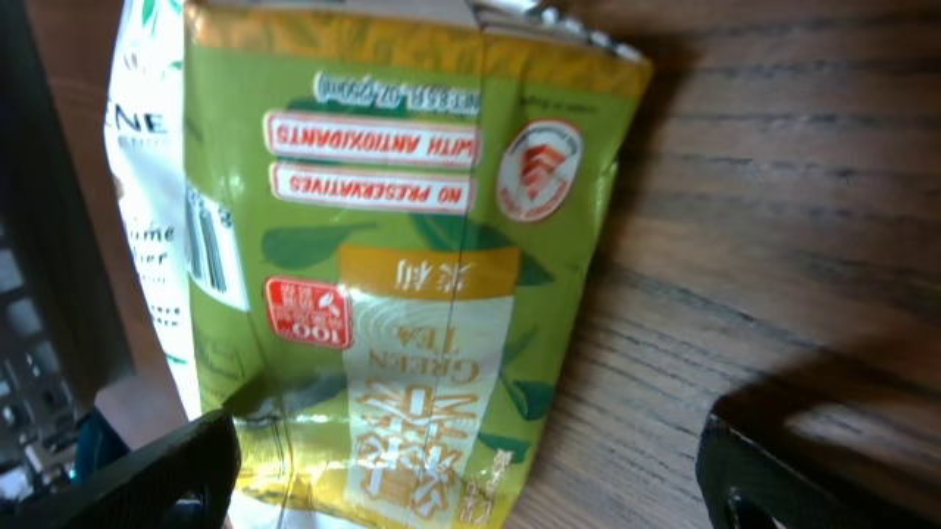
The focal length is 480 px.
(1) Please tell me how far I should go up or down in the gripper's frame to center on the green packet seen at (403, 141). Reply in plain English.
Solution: 5.8 cm up in the tool frame.
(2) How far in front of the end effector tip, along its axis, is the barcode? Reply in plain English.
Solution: Looks like 0.8 cm.
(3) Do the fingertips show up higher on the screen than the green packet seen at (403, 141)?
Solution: No.
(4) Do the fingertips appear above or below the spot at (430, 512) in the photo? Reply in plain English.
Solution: The fingertips appear above the spot at (430, 512) in the photo.
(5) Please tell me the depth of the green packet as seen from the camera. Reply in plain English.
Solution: 7.3 cm or so.
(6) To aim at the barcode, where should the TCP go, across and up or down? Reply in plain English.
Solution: It needs 4.7 cm left and 3.4 cm up.
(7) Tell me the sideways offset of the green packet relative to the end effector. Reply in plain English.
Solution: 0.9 cm left, more or less.
